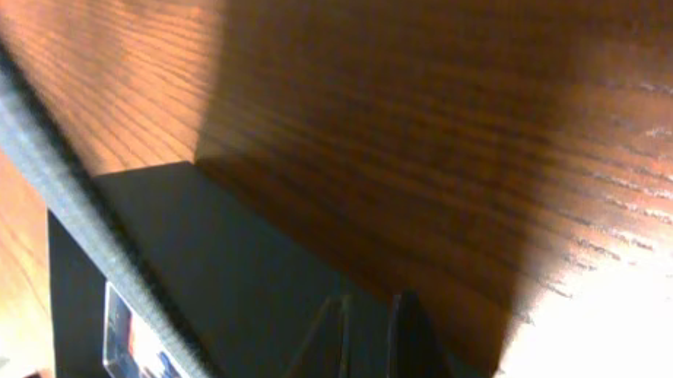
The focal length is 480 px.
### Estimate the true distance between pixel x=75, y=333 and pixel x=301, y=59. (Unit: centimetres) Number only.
20.2

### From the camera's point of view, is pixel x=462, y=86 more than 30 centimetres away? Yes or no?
No

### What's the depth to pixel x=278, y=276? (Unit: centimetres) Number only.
20.7

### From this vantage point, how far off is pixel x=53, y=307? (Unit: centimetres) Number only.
25.7

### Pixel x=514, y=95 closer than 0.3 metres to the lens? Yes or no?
Yes

